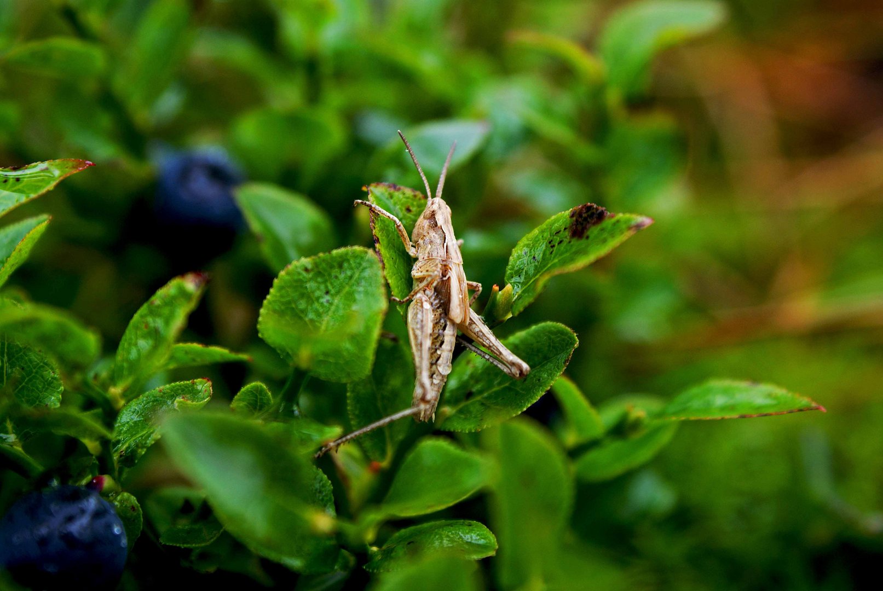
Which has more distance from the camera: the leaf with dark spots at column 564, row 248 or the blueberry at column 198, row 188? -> The blueberry
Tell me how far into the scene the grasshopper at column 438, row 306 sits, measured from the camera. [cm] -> Approx. 6.7cm
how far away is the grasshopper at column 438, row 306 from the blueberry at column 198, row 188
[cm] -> Approx. 3.1cm
